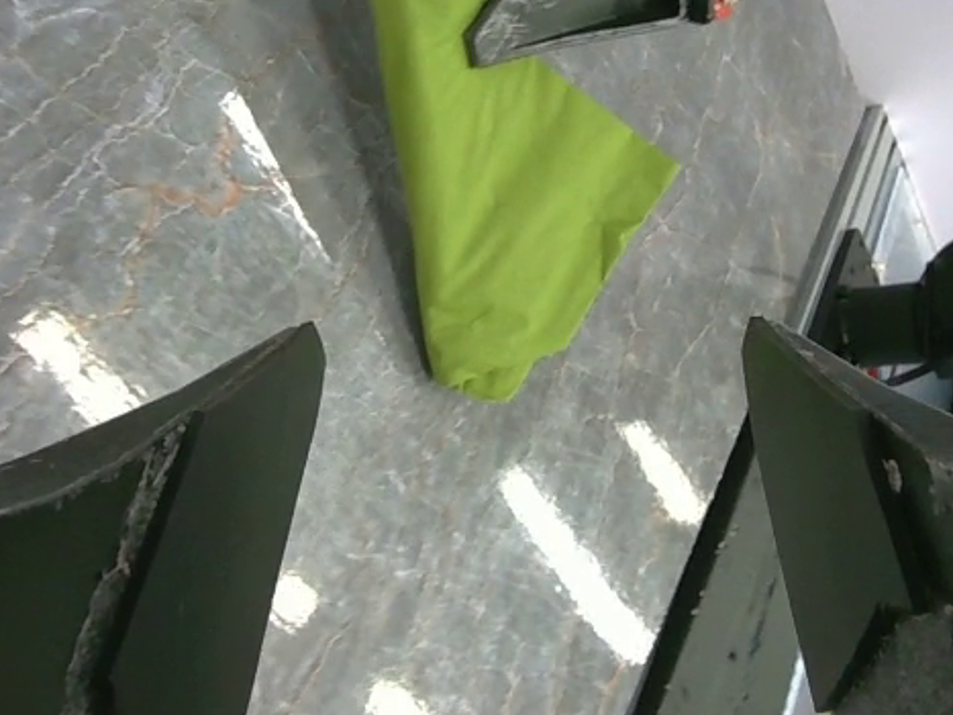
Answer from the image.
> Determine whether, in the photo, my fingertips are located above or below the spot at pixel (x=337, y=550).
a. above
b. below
a. above
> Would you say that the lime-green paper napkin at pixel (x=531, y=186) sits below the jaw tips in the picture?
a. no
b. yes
a. no
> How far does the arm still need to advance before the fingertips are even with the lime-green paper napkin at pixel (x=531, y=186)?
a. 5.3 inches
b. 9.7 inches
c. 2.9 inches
a. 5.3 inches
